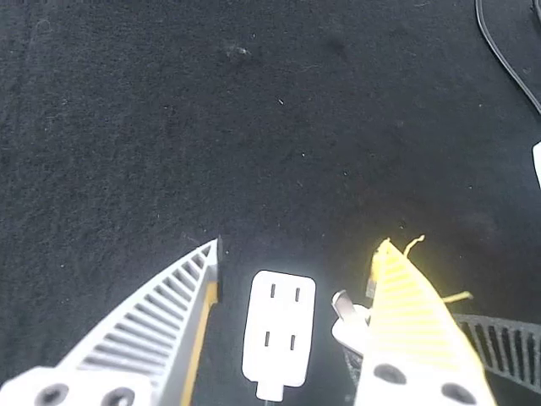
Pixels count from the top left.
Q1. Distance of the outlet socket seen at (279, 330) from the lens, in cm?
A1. 17.7 cm

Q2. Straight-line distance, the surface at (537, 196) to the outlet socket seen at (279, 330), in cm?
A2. 19.3 cm

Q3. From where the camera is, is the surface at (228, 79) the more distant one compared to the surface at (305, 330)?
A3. Yes

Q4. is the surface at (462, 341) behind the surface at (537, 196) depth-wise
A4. No

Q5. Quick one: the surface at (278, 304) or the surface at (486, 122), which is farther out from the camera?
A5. The surface at (486, 122)

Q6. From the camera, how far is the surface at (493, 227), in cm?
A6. 23.5 cm

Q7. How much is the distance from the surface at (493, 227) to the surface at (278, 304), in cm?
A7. 14.7 cm

